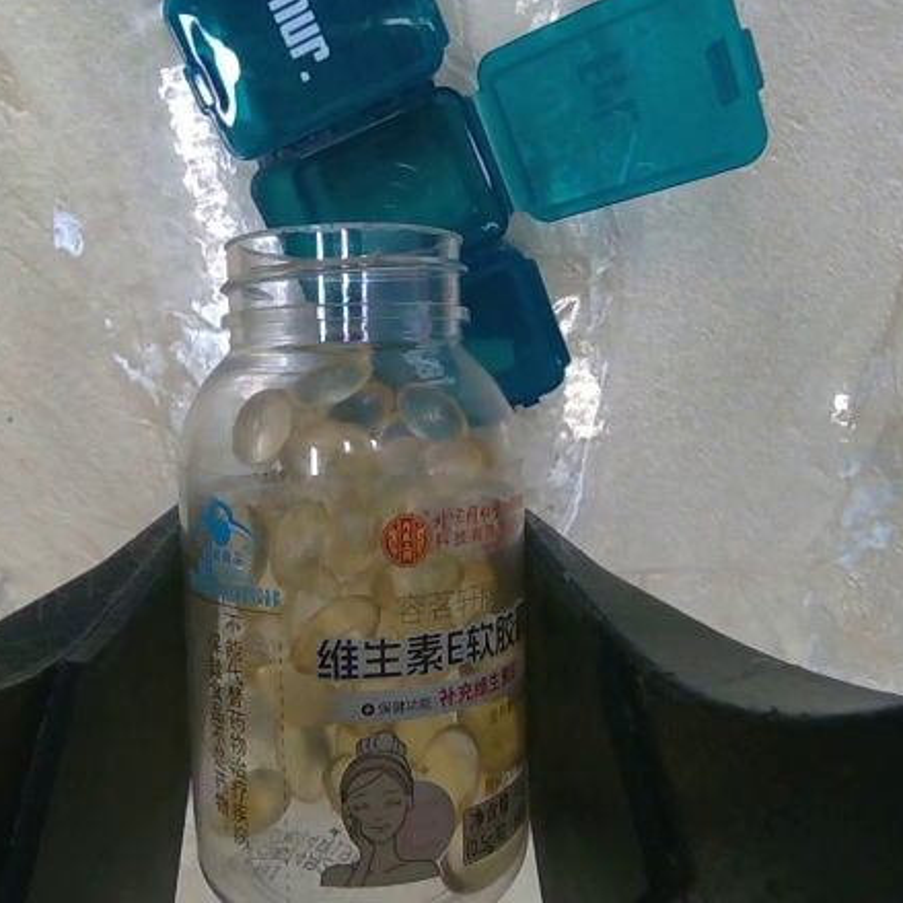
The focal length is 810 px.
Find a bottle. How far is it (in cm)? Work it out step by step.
Location: (352, 470)
Endpoints: (188, 566), (522, 562)
Apparent size = sqrt((522 - 188)^2 + (566 - 562)^2) = 334 px
Physical size ≈ 4.5 cm
Distance from the camera = focal length * physical size / apparent size = 810 * 4.5 / 334 = 10.9 cm
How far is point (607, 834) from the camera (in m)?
0.082
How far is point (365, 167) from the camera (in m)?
0.133
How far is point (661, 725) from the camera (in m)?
0.069
